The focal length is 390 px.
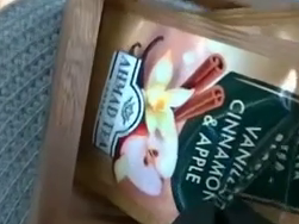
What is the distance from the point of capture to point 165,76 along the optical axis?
0.116m

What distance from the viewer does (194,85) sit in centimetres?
11.3

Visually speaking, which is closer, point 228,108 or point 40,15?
point 228,108

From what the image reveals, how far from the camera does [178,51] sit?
0.116 meters

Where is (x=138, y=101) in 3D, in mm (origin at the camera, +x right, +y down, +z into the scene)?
(-3, -3, 119)

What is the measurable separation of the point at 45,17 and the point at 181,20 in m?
0.062

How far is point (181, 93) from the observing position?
114 mm

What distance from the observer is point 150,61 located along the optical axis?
0.118 meters

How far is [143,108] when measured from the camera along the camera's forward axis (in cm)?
11.8

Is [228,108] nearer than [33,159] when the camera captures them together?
Yes

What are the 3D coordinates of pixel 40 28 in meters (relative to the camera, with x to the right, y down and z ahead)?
(-0.040, -0.031, 0.153)

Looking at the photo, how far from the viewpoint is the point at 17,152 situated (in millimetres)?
146

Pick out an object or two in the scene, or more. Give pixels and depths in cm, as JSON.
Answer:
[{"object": "tea sachet", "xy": [177, 122], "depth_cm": 11.4}]

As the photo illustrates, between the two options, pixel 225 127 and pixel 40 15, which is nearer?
pixel 225 127

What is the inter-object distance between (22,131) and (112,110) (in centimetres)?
4.4

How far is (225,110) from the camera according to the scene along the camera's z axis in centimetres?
11.0

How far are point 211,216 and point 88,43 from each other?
6.0cm
